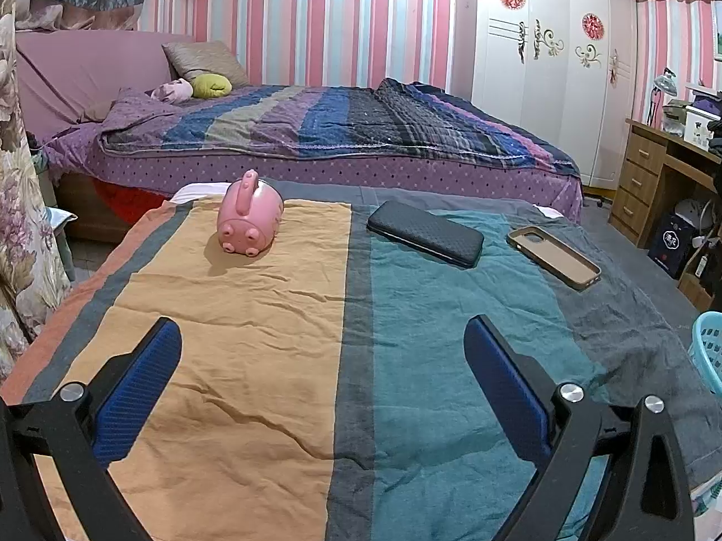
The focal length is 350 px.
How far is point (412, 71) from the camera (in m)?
2.62
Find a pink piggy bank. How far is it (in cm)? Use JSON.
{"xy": [251, 212], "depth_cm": 38.4}
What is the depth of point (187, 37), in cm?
250.0
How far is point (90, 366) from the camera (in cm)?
22.6
